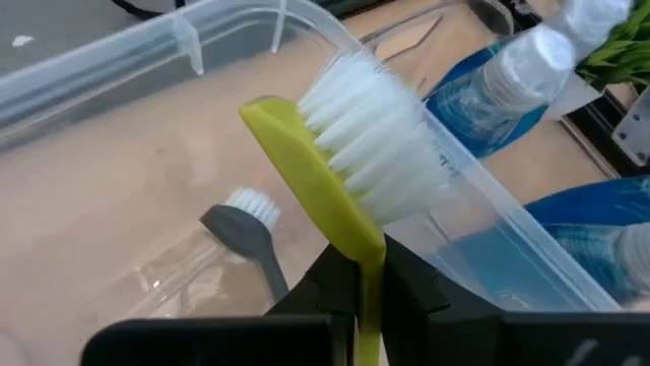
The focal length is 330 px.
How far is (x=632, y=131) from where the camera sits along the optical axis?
15.67 inches

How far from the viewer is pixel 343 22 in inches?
13.83

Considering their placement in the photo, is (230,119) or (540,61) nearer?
(540,61)

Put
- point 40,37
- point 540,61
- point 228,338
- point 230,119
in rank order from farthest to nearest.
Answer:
point 40,37, point 230,119, point 540,61, point 228,338

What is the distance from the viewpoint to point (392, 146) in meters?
0.07

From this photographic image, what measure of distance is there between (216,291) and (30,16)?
1.47m

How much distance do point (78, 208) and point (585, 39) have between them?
0.33m

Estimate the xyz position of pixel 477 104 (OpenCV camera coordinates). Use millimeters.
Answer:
(75, -41, 164)

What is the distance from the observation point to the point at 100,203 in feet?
0.73

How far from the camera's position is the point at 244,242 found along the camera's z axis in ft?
0.75

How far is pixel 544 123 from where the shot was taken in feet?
1.28

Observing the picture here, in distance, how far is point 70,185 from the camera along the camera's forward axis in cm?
22.0

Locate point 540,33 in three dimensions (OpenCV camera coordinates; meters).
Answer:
(0.093, -0.067, 0.142)

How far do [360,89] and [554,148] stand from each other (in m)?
0.40

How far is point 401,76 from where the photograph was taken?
351mm

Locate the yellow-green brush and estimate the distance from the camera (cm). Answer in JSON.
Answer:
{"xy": [325, 183], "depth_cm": 7.1}

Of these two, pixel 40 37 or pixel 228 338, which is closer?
pixel 228 338
